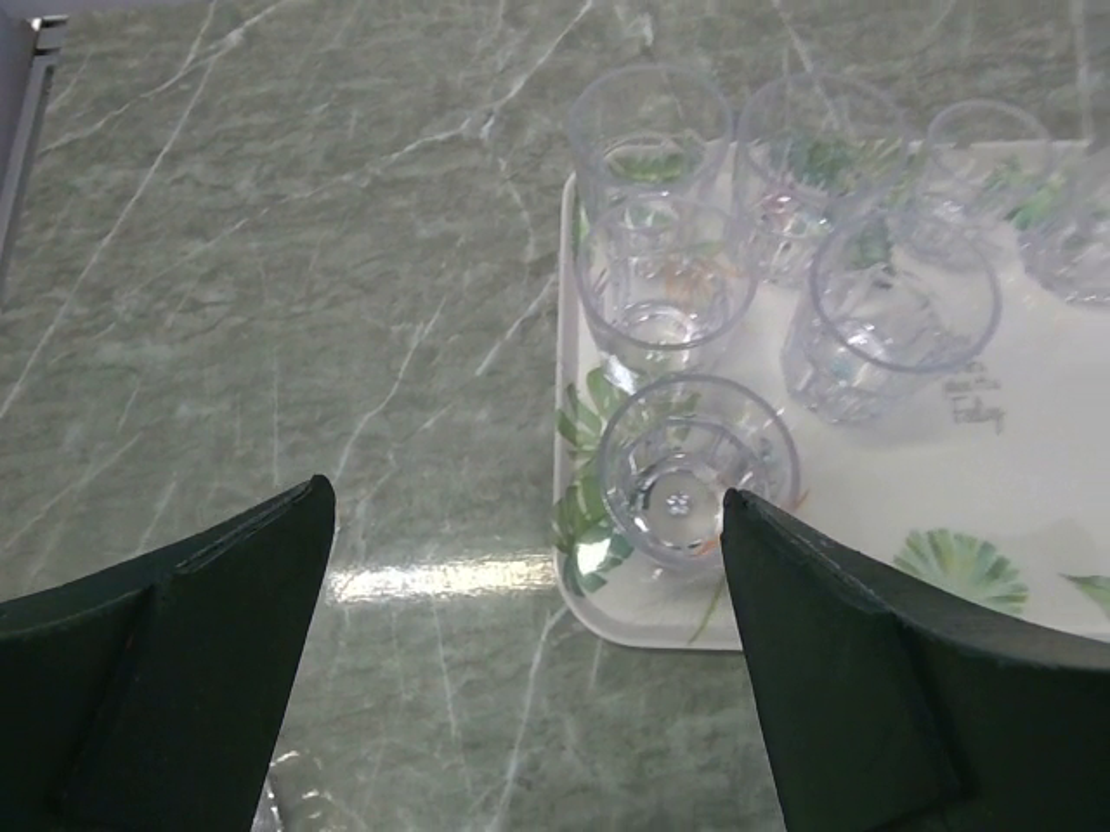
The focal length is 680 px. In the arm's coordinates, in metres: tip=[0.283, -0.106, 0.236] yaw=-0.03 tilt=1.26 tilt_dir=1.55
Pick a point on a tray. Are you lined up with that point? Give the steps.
Tray: pixel (977, 486)
Spot straight below the gripper: (546, 612)
Error right in the picture ≈ 0.230 m
Error up in the picture ≈ 0.067 m
Picture right, in the arm's axes = (cos(yaw), sin(yaw)) = (cos(-0.03), sin(-0.03)) = (1.000, -0.030)
Picture up, in the arm's axes = (-sin(yaw), cos(yaw)) = (0.030, 1.000)
Move = error right × picture right + error up × picture up = 0.230 × (1.000, -0.030) + 0.067 × (0.030, 1.000) = (0.232, 0.060) m
Target = tip + move = (0.283, -0.106) + (0.232, 0.060) = (0.515, -0.046) m
Length of the move = √(0.232² + 0.060²) = 0.240 m
Lined up (within 0.02 m)? 0.240 ≥ 0.02, so no
